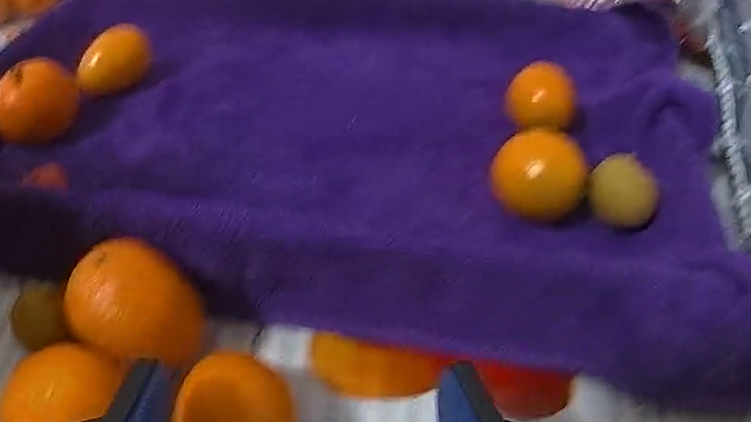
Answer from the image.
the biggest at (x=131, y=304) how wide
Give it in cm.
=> Close to 4.2 cm.
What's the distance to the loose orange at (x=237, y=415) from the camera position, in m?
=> The depth is 0.131 m.
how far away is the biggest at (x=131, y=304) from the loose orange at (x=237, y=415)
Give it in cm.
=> Straight line: 4.2 cm.
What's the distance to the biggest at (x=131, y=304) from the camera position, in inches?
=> The camera is 5.8 in from the biggest at (x=131, y=304).
